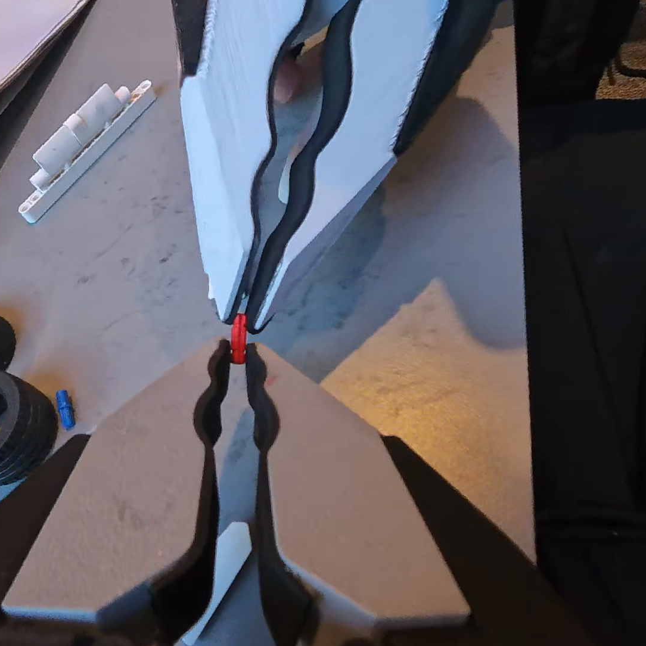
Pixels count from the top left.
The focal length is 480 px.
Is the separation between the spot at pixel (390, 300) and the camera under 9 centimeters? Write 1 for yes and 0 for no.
0
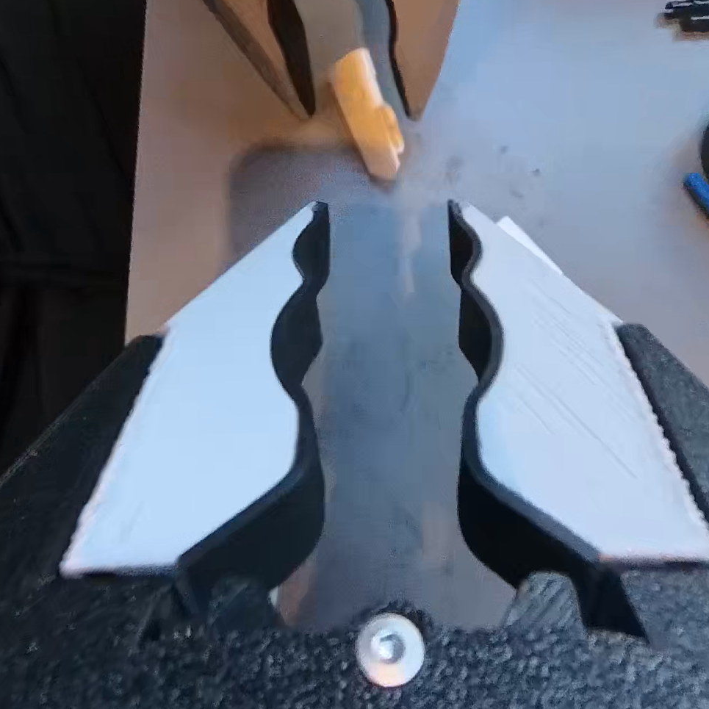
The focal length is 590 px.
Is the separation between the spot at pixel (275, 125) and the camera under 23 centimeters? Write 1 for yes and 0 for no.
1
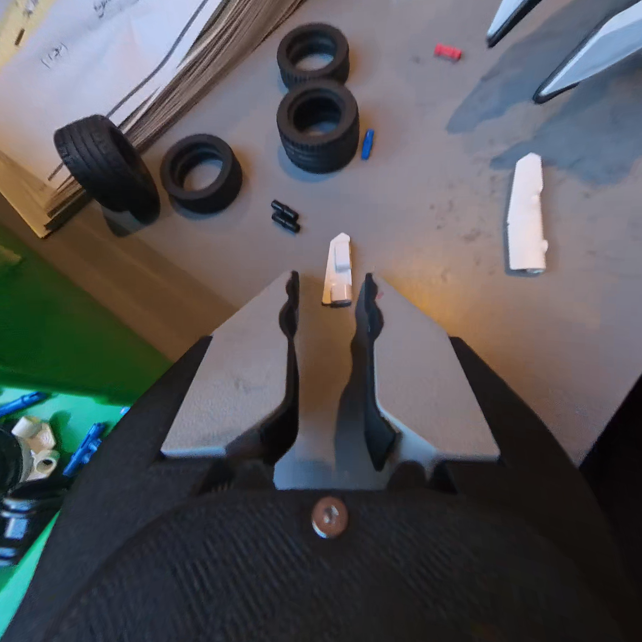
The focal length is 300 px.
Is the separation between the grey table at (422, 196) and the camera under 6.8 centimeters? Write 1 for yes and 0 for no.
0
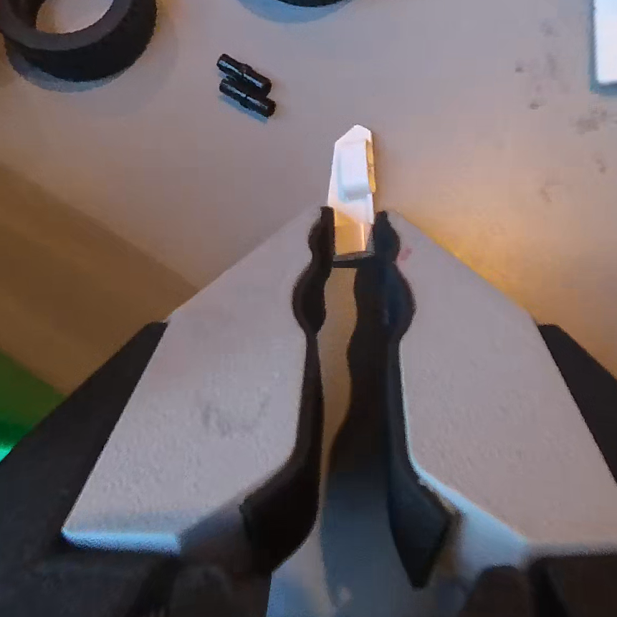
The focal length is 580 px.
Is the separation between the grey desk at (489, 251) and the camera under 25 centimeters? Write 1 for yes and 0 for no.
1
